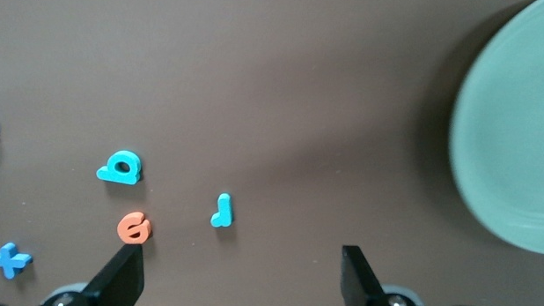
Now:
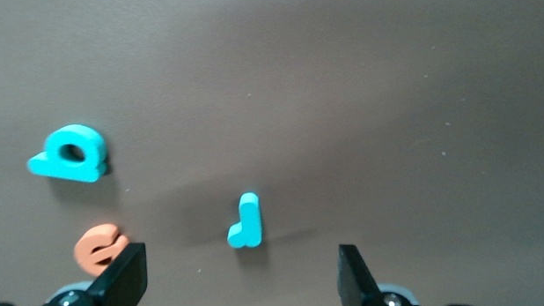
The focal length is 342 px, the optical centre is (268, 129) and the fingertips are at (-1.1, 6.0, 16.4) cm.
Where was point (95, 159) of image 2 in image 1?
[135, 171]
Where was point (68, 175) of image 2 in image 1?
[118, 180]
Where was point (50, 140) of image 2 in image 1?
[110, 159]
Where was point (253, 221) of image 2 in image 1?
[226, 210]
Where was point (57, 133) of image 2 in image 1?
[114, 155]
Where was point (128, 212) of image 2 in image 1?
[150, 204]
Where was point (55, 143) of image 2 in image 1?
[112, 161]
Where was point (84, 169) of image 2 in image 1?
[128, 177]
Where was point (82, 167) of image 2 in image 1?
[127, 176]
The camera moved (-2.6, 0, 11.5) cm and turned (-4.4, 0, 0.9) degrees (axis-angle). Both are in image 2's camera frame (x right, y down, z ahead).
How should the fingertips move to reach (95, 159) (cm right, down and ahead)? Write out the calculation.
In image 1: (135, 171)
Lens distortion: small
Corrected for the turn = (135, 171) rotated by (4.4, 0, -0.9) degrees = (136, 147)
Shift in x = 136 − 95 = 41 px
Pixels from centre = 136 − 268 = -132 px
Depth = (focal length × move right − pixels from centre × move ahead) ÷ shift = (342 × (-2.6) − (-132) × 11.5) ÷ 41 = (-889.2 − (-1518)) ÷ 41 = 628.8 ÷ 41 = 15.3 cm
Right of the camera = (x − centre x) × depth ÷ focal length = (95 − 268) × 15.3 ÷ 342 = -7.7 cm
Down from the camera = (y − centre y) × depth ÷ focal length = (159 − 129) × 15.3 ÷ 342 = 1.3 cm
Offset = (right, down, depth) − fingertips = (-7.7, 1.3, 15.3) − (-1.1, 6.0, 16.4) = (-6.6, -4.7, -1.1) cm
If I closed now, would that point be between the fingertips? no
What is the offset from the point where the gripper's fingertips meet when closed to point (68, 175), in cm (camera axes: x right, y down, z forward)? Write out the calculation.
In image 1: (118, 180)
Lens distortion: small
Corrected for the turn = (118, 180) rotated by (4.4, 0, -0.9) degrees = (120, 156)
Shift in x = 120 − 68 = 52 px
Pixels from centre = 120 − 268 = -148 px
Depth = (focal length × move right − pixels from centre × move ahead) ÷ shift = (342 × (-2.6) − (-148) × 11.5) ÷ 52 = (-889.2 − (-1702)) ÷ 52 = 812.8 ÷ 52 = 15.6 cm
Right of the camera = (x − centre x) × depth ÷ focal length = (68 − 268) × 15.6 ÷ 342 = -9.1 cm
Down from the camera = (y − centre y) × depth ÷ focal length = (175 − 129) × 15.6 ÷ 342 = 2.1 cm
Offset = (right, down, depth) − fingertips = (-9.1, 2.1, 15.6) − (-1.1, 6.0, 16.4) = (-8.0, -3.9, -0.8) cm
If I closed now, would that point be between the fingertips? no
